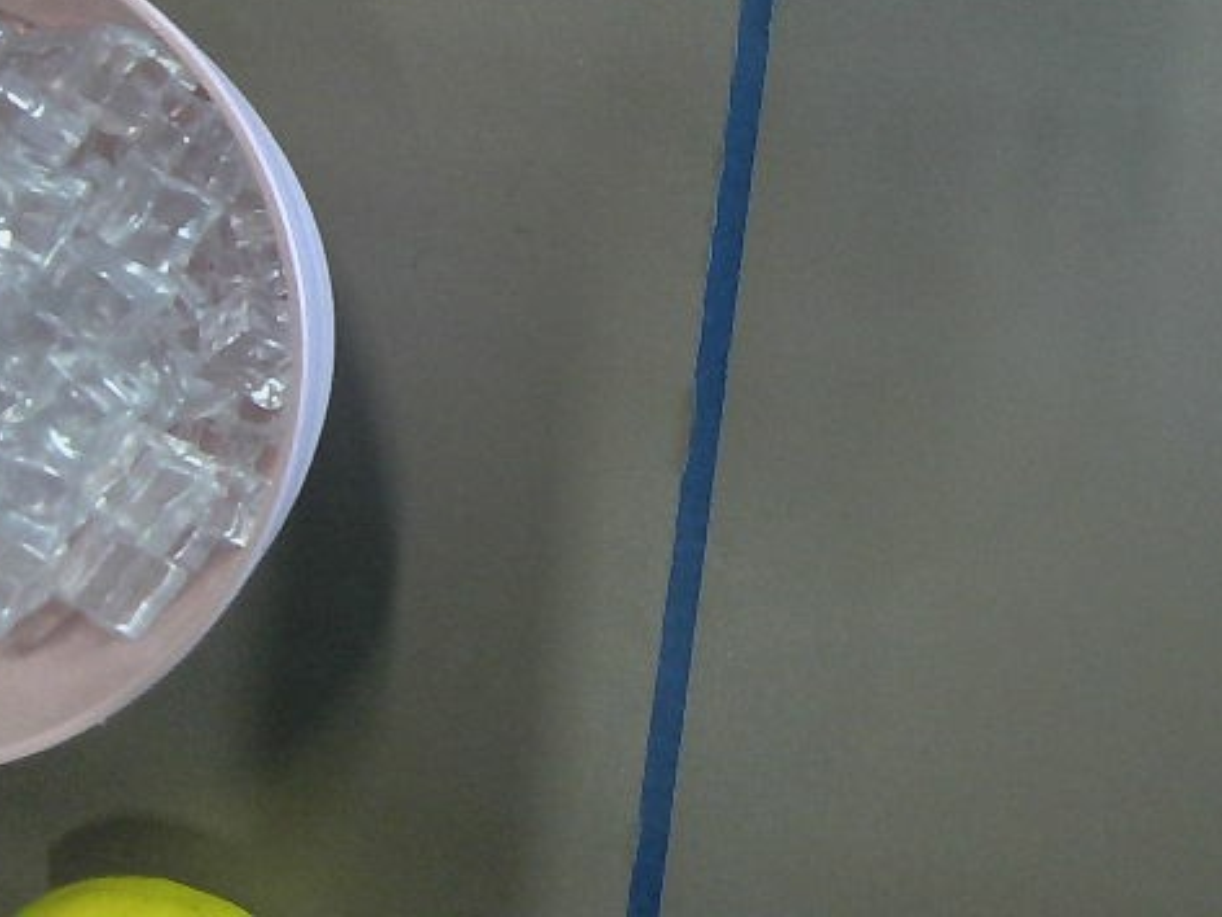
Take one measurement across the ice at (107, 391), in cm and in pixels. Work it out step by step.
Physical span ≈ 15.8 cm
Endpoints: (107, 27), (107, 628)
Span in the image = 628 - 27 = 601 px
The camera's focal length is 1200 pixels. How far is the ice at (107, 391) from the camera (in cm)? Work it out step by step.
Depth = focal length · physical span / span in the image = 1200 · 15.8 / 601 = 31.5 cm
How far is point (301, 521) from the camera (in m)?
0.368
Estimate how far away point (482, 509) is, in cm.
36.8
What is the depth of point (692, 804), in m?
0.371
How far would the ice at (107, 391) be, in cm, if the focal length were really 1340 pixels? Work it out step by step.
Depth = focal length · physical span / span in the image = 1340 · 15.8 / 601 = 35.2 cm
